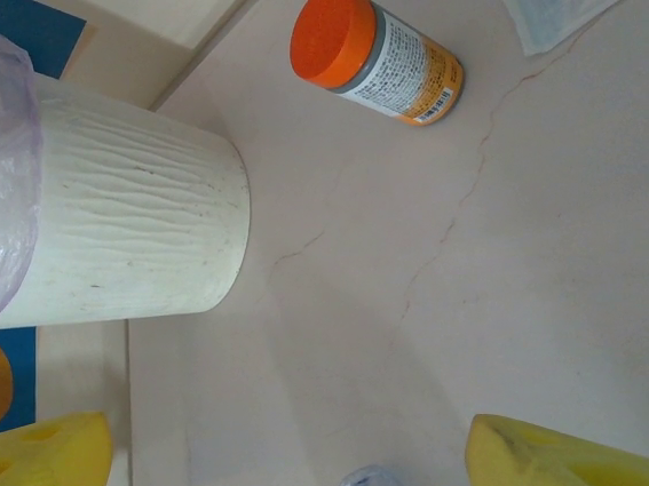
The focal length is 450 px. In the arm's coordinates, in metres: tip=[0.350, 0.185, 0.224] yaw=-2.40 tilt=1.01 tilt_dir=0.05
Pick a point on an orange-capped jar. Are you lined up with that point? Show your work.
Orange-capped jar: at (351, 48)
Going straight down, the gripper lands at: (610, 368)
Gap right in the picture ≈ -0.075 m
Gap up in the picture ≈ 0.167 m
Picture right, in the arm's axes = (cos(yaw), sin(yaw)) = (cos(-2.40), sin(-2.40)) = (-0.737, -0.675)
Picture up, in the arm's axes = (-sin(yaw), cos(yaw)) = (0.675, -0.737)
Move = gap right × picture right + gap up × picture up = -0.075 × (-0.737, -0.675) + 0.167 × (0.675, -0.737) = (0.168, -0.072) m
New position = tip + move = (0.350, 0.185) + (0.168, -0.072) = (0.518, 0.113) m
Distance to move = √(0.168² + (-0.072)²) = 0.183 m
Lined up (within 0.02 m)? 0.183 ≥ 0.02, so no
